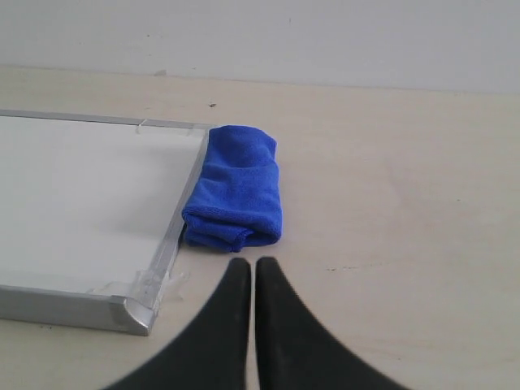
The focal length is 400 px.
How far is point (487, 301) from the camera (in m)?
0.321
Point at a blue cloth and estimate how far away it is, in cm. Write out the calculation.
Pixel: (236, 195)
Edge pixels: (194, 188), (279, 188)
Size in pixels = 279 - 194 = 85 px
Real size: about 8.5 cm
Distance = focal length * real size / size in pixels = 400 * 8.5 / 85 = 40.0 cm
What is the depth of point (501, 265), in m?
0.352
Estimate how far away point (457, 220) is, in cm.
39.8
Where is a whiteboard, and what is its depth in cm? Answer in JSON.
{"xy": [81, 203], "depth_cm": 40.3}
